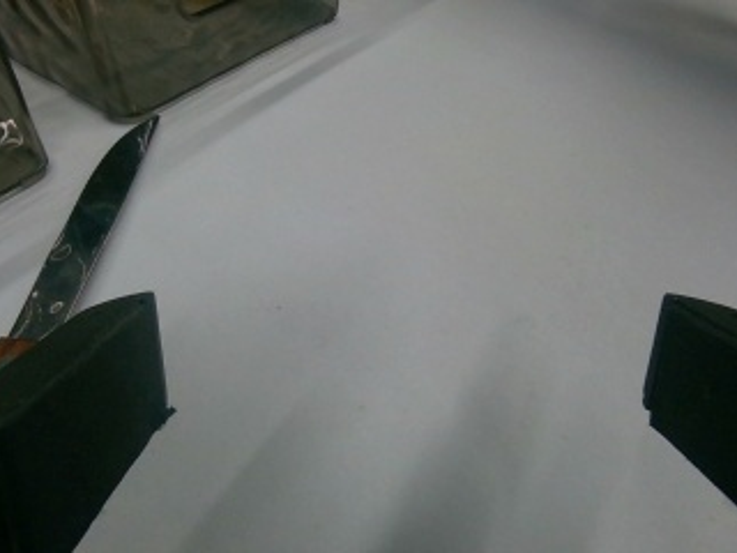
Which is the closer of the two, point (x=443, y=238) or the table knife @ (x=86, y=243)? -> the table knife @ (x=86, y=243)
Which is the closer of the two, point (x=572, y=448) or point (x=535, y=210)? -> point (x=572, y=448)
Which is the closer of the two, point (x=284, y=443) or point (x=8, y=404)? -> point (x=8, y=404)
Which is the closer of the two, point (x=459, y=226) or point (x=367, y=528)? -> point (x=367, y=528)
